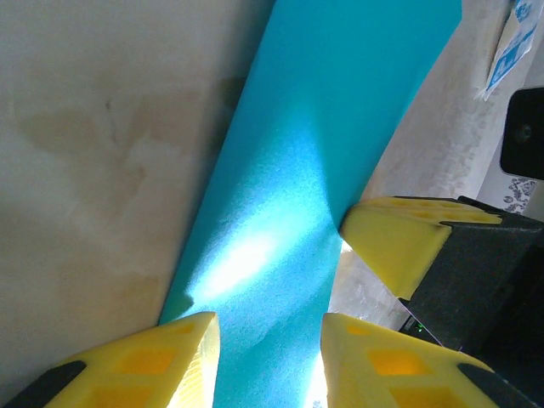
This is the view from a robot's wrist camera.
Query: What planar move lines the claw up with the teal paper at (341,67), no forward motion (centimeters)? No need to be exact. Leave out the unit. Count right and down as positive.
Result: (2, -7)
Query: What depth would a depth sensor at the camera report for the teal paper at (341,67) (centimeters)? No need to be exact. Leave out the unit.
Result: 10
